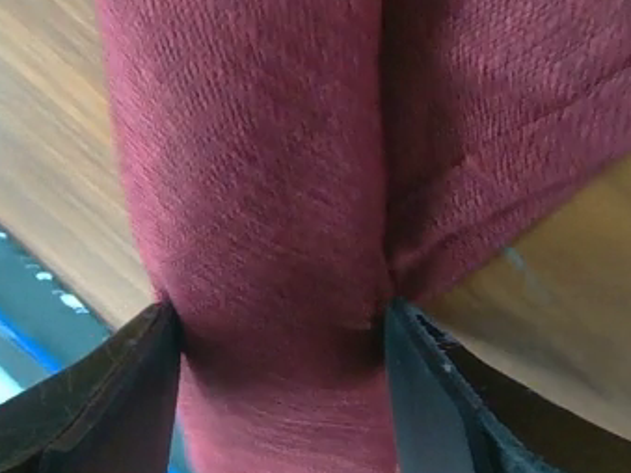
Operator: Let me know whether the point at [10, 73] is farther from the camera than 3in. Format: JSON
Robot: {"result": true}
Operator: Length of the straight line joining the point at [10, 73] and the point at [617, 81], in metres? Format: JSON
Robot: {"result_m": 0.152}
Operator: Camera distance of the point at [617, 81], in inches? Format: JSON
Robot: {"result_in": 4.0}
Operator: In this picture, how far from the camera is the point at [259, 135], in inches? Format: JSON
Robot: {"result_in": 4.4}
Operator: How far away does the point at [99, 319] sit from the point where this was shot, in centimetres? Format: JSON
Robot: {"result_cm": 25.2}
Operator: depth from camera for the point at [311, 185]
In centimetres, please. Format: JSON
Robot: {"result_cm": 11.8}
